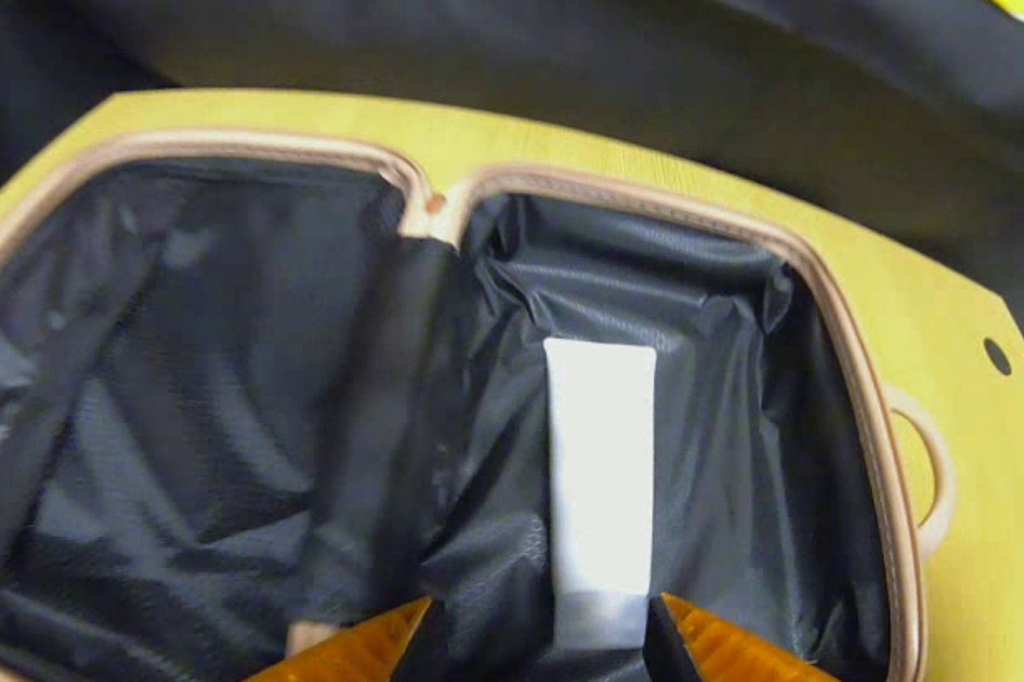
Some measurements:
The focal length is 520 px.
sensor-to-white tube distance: 0.26 m
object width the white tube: 0.04 m
